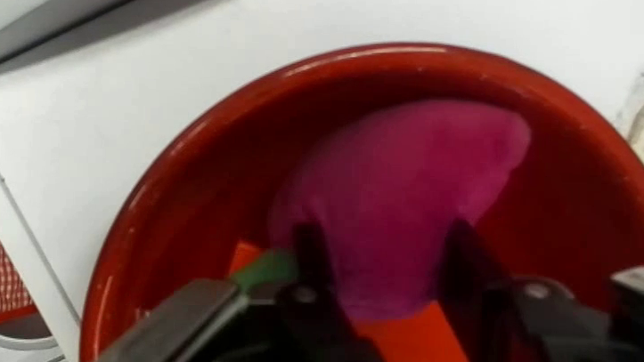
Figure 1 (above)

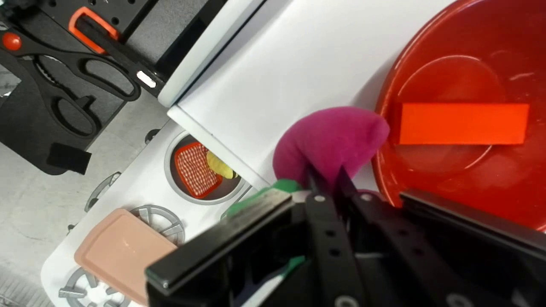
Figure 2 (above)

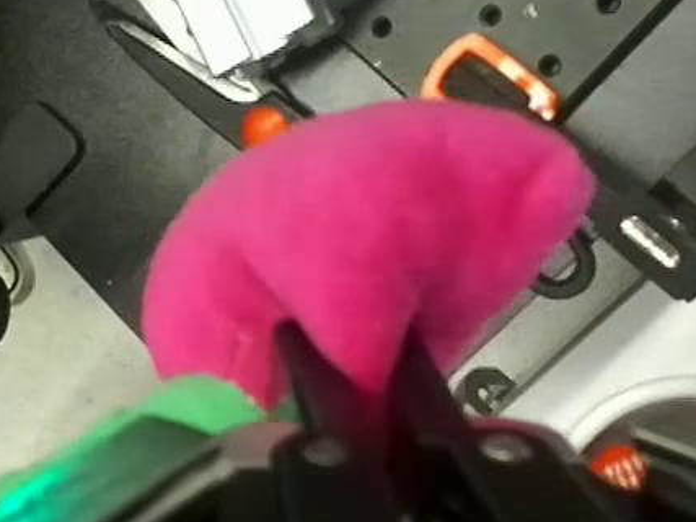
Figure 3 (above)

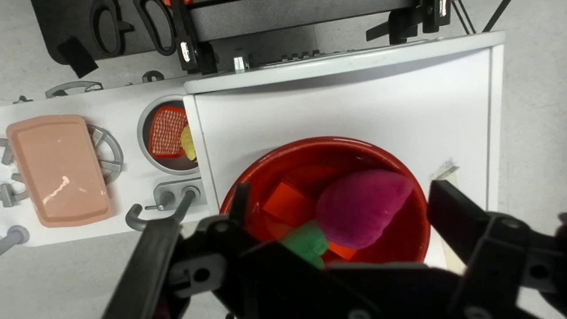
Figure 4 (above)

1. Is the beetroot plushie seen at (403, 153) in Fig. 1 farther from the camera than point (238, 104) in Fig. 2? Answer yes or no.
no
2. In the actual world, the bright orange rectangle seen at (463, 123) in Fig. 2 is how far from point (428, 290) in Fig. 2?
about 15.5 cm
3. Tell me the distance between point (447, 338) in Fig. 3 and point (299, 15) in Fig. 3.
about 23.6 cm
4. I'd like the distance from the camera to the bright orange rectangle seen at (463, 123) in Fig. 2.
about 19.3 cm
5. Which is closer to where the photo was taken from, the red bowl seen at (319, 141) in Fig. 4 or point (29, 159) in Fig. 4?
the red bowl seen at (319, 141) in Fig. 4
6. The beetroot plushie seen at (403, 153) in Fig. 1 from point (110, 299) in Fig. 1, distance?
about 8.0 cm
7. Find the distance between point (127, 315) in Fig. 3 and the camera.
about 46.5 cm
